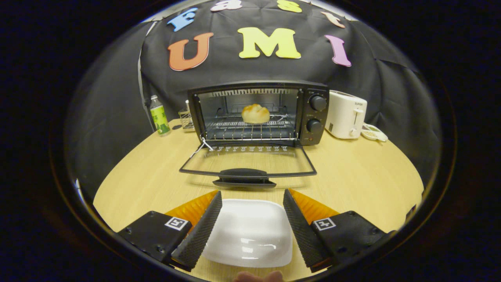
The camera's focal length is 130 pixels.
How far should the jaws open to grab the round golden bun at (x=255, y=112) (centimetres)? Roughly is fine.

7 centimetres

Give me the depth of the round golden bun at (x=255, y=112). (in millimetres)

313 millimetres

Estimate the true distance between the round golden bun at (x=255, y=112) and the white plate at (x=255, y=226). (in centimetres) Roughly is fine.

28 centimetres

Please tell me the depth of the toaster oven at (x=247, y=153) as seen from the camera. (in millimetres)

325 millimetres

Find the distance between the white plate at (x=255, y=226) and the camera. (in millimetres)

149 millimetres

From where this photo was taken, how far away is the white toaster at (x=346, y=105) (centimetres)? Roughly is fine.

29 centimetres

